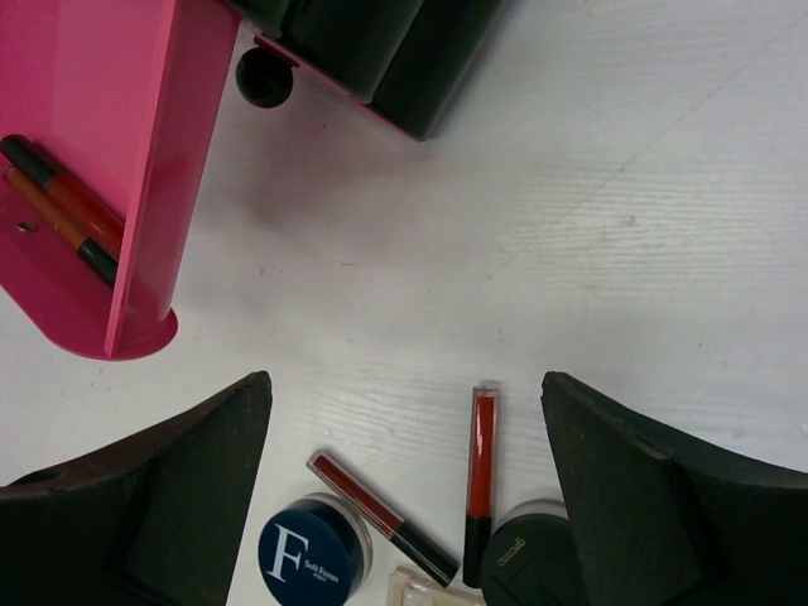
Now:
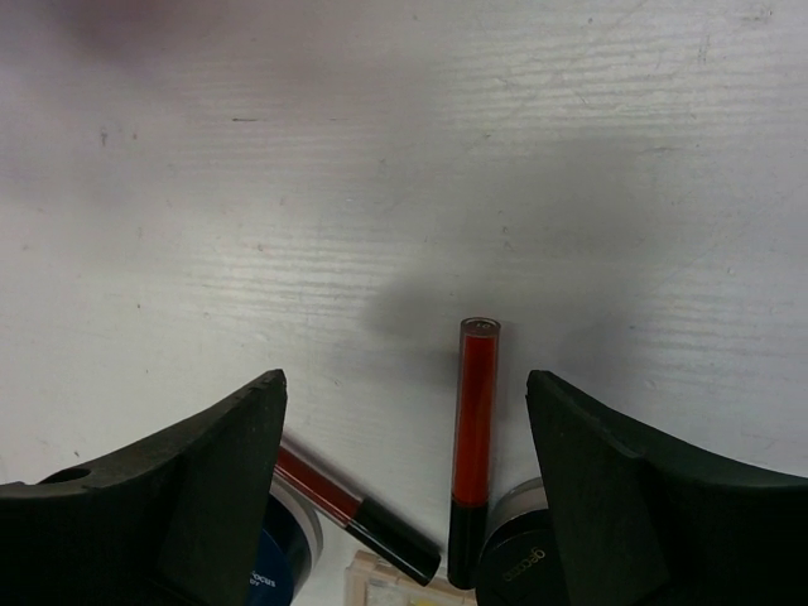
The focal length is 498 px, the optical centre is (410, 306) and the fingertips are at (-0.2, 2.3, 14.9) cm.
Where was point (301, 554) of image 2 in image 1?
[357, 559]
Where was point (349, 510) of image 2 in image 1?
[393, 526]
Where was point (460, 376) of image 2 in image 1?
[472, 423]
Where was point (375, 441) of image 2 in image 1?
[415, 475]
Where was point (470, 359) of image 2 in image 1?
[479, 411]
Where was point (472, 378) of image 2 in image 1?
[480, 424]
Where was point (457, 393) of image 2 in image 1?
[471, 435]
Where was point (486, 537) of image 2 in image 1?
[489, 541]
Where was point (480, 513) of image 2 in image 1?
[485, 524]
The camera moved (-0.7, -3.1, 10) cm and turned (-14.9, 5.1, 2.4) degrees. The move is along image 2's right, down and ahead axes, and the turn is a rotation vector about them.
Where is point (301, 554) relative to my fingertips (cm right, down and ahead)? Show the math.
Match in image 1: (357, 559)
Lens distortion: small
Corrected for the turn = (357, 559) rotated by (14.9, -5.1, -2.4) degrees = (326, 417)
Parallax in y = 417 − 554 = -137 px
Pixels from centre = 417 − 306 = 111 px
Depth = (focal length × move down − pixels from centre × move ahead) / parallax = (498 × (-3.1) − 111 × 10) / (-137) = (-1543.8 − 1110) / (-137) = -2653.8 / (-137) = 19.4 cm
Right of the camera = (x − centre x) × depth / focal length = (301 − 410) × 19.4 / 498 = -4.2 cm
Down from the camera = (y − centre y) × depth / focal length = (554 − 306) × 19.4 / 498 = 9.7 cm
From the fingertips = (right, down, depth) − fingertips = (-4.2, 9.7, 19.4) − (-0.2, 2.3, 14.9) = (-4.0, 7.4, 4.5) cm
Would the fingertips close on that exact spot? no
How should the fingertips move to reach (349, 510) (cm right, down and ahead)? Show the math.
Match in image 1: (393, 526)
Lens distortion: small
Corrected for the turn = (393, 526) rotated by (14.9, -5.1, -2.4) degrees = (357, 386)
Parallax in y = 386 − 510 = -124 px
Pixels from centre = 386 − 306 = 80 px
Depth = (focal length × move down − pixels from centre × move ahead) / parallax = (498 × (-3.1) − 80 × 10) / (-124) = (-1543.8 − 800) / (-124) = -2343.8 / (-124) = 18.9 cm
Right of the camera = (x − centre x) × depth / focal length = (349 − 410) × 18.9 / 498 = -2.3 cm
Down from the camera = (y − centre y) × depth / focal length = (510 − 306) × 18.9 / 498 = 7.7 cm
From the fingertips = (right, down, depth) − fingertips = (-2.3, 7.7, 18.9) − (-0.2, 2.3, 14.9) = (-2.1, 5.4, 4.0) cm
Would the fingertips close on that exact spot? no
